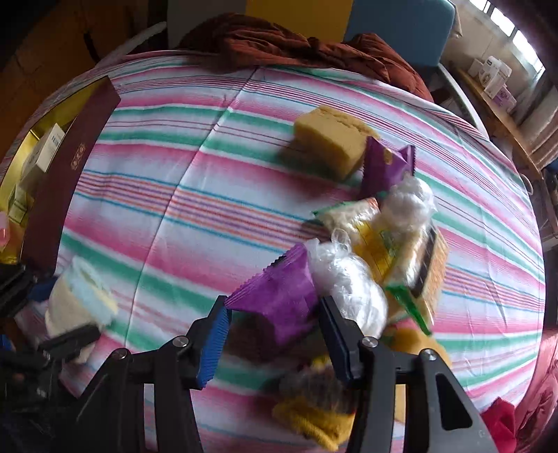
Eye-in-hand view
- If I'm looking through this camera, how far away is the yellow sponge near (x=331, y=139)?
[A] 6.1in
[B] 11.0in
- [A] 6.1in
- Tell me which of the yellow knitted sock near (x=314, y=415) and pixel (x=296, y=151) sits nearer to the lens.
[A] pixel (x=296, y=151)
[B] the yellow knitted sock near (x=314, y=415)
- [B] the yellow knitted sock near (x=314, y=415)
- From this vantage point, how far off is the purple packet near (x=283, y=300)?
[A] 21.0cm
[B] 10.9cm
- [B] 10.9cm
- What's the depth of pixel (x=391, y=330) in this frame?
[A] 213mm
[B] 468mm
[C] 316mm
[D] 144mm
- [D] 144mm
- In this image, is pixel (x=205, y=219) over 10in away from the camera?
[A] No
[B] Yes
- [A] No
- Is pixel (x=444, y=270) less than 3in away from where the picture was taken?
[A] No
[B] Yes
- [A] No
